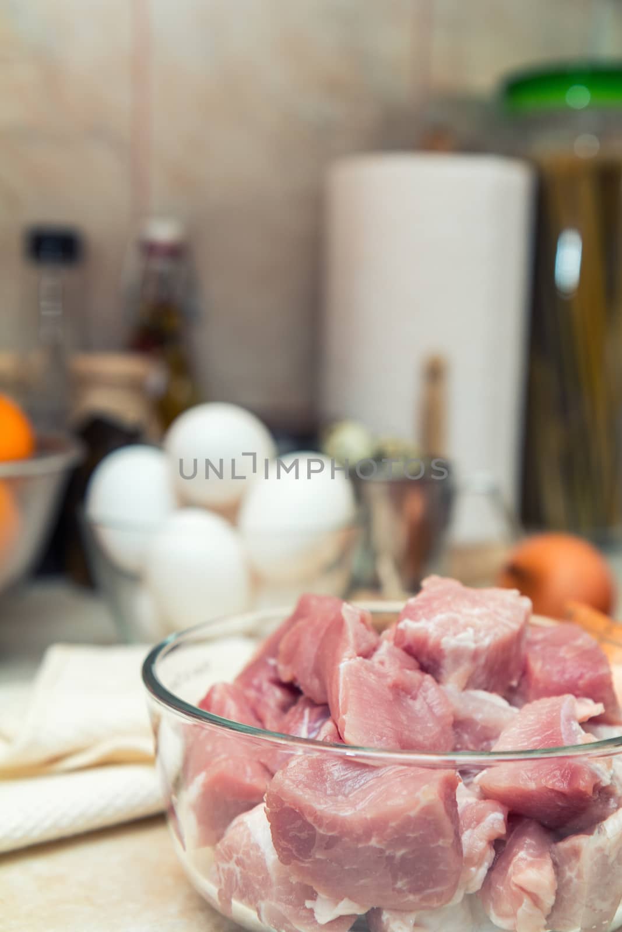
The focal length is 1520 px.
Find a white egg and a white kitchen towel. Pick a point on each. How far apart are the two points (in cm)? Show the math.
White egg: pixel (130, 502), depth ≈ 70.1 cm
White kitchen towel: pixel (431, 304), depth ≈ 88.2 cm
Gap across the image ≈ 18.9 cm
Depth gap = 88.2 − 70.1 = 18.1 cm
Total distance = √(gap across the image² + depth gap²) = √(18.9² + 18.1²) = 26.2 cm
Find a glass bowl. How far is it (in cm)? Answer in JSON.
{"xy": [262, 593], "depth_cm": 69.3}
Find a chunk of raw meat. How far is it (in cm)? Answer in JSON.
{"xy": [368, 830], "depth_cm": 45.5}
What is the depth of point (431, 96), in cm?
98.7
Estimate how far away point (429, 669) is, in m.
0.511
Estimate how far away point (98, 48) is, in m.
0.883
